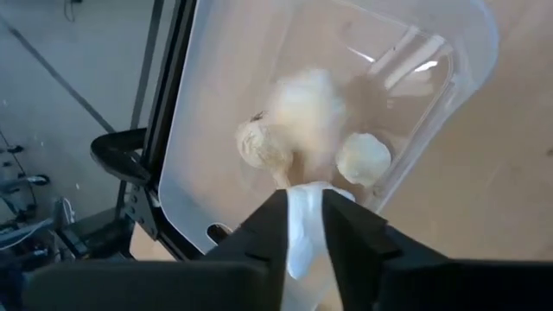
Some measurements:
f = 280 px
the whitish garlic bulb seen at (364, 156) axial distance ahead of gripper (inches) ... 3.2
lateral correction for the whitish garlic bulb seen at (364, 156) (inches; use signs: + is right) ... 1.9
